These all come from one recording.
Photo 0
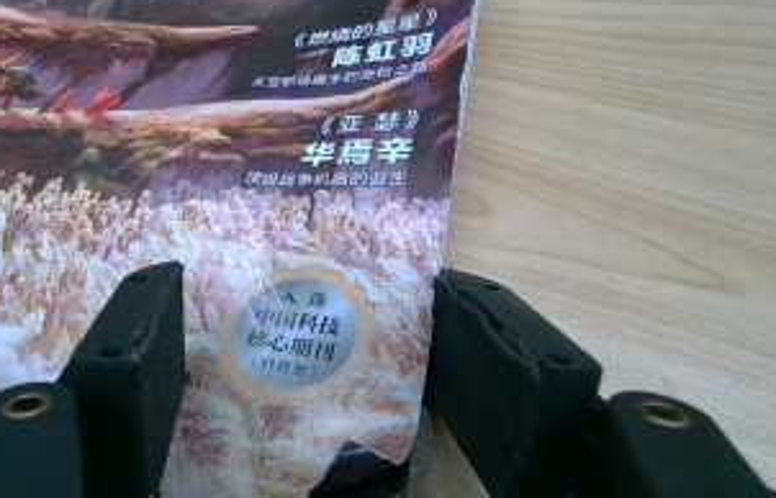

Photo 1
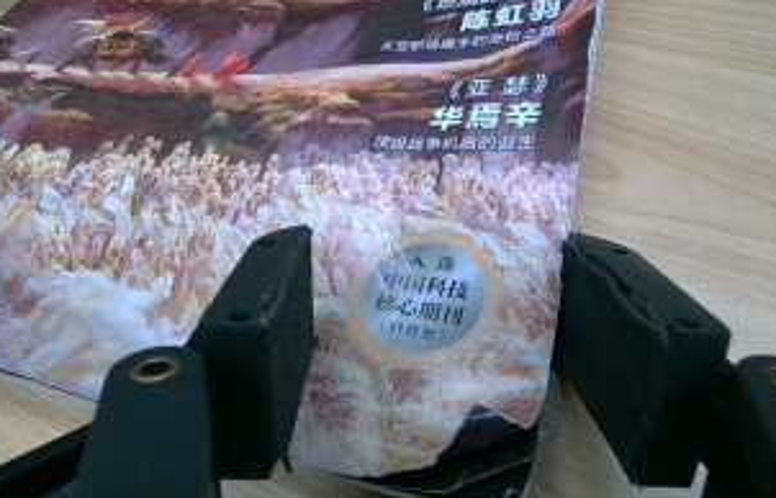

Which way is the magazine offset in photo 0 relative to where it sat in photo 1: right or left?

Left.

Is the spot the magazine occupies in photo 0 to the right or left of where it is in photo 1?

Left.

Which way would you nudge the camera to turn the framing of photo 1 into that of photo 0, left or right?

Right.

